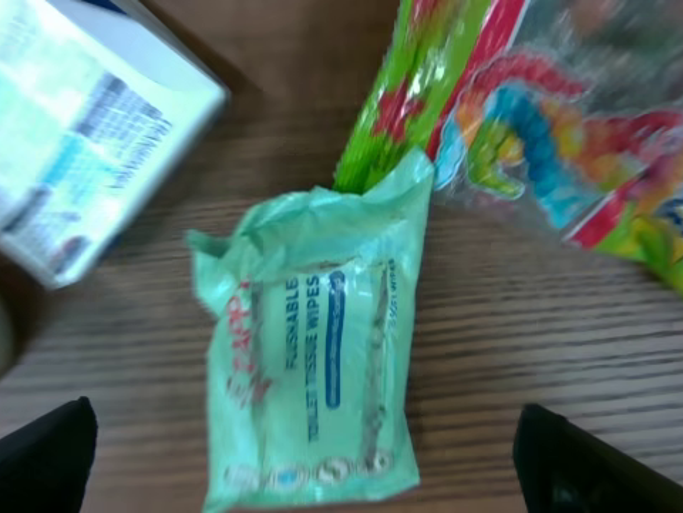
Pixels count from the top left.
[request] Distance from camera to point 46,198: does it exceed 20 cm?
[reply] No.
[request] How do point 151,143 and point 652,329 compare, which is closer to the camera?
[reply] Point 151,143.
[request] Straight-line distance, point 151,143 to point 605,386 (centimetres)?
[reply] Approximately 19.7 cm.
